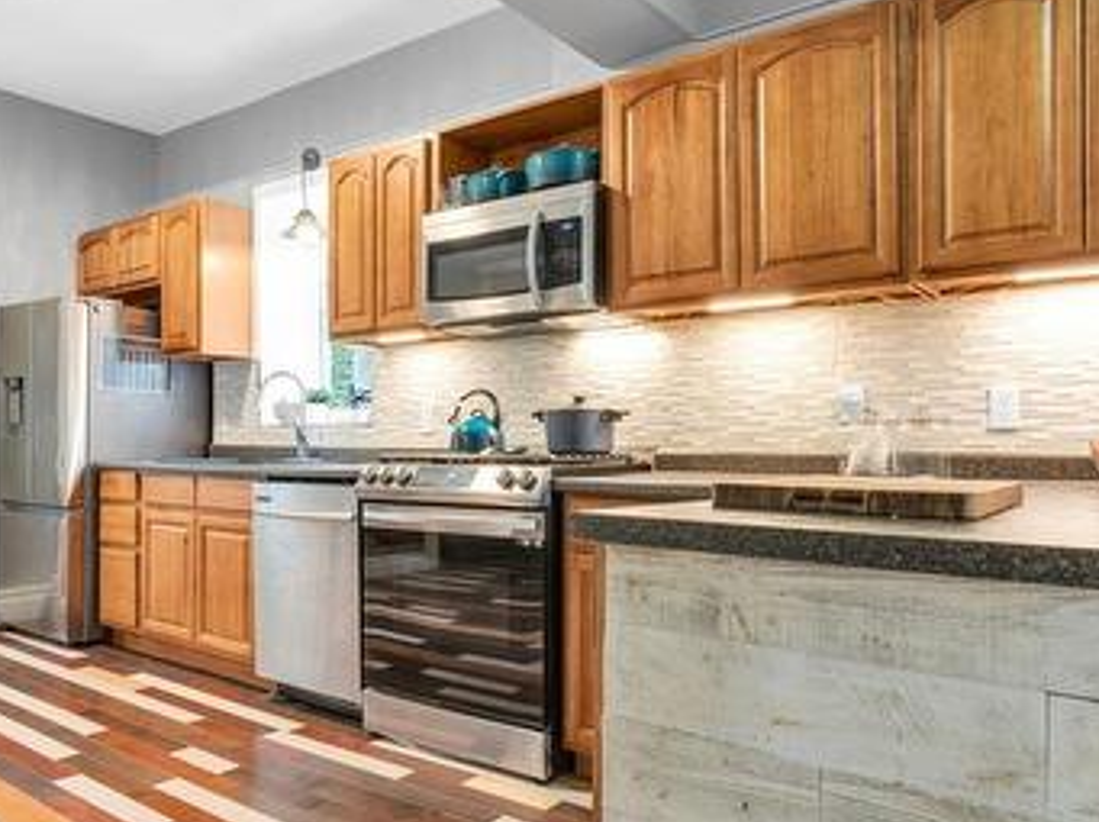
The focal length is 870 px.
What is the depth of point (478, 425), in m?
3.352
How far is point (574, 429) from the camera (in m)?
3.035
